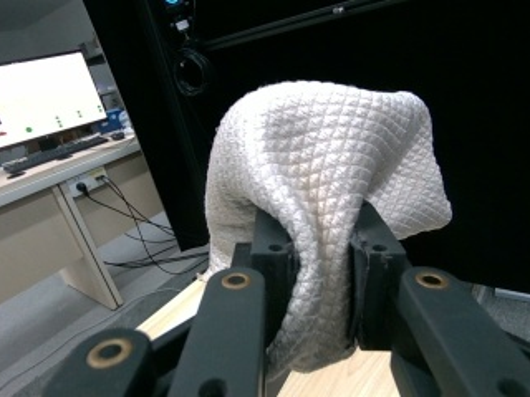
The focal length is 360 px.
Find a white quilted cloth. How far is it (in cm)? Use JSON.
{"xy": [322, 174], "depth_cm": 9.2}
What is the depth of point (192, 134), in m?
1.482
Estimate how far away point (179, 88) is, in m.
1.392
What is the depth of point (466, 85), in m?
0.928
